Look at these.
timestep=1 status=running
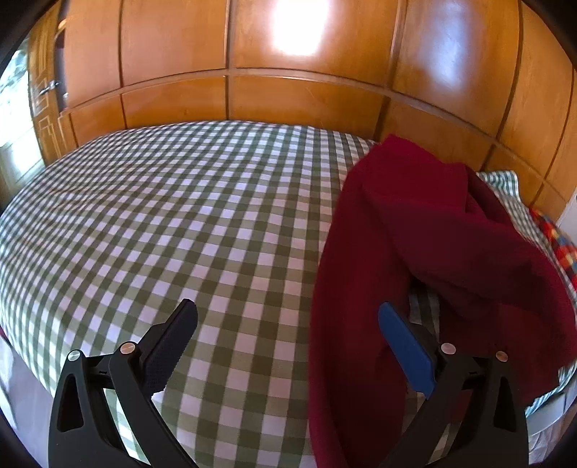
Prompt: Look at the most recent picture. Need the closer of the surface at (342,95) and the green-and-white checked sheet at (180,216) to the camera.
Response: The green-and-white checked sheet at (180,216).

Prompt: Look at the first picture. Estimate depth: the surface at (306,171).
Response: 35.3 centimeters.

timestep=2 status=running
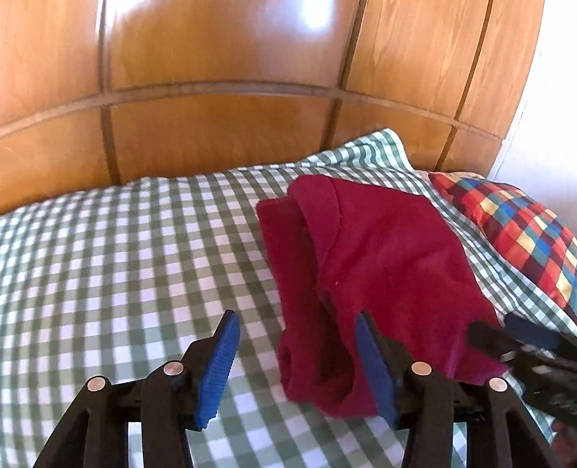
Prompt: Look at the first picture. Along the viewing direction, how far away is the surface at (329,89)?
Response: 47.3 centimeters.

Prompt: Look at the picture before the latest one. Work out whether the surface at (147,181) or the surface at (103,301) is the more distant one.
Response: The surface at (147,181).

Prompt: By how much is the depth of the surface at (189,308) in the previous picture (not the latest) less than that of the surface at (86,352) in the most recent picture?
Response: 7.5 centimeters.

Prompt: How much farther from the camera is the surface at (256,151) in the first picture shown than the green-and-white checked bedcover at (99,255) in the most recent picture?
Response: 13.7 centimeters.

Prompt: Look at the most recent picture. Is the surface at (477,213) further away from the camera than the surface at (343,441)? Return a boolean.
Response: True

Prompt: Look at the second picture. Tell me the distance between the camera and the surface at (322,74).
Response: 43.1 centimeters.

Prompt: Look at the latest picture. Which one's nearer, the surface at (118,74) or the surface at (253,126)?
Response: The surface at (118,74).

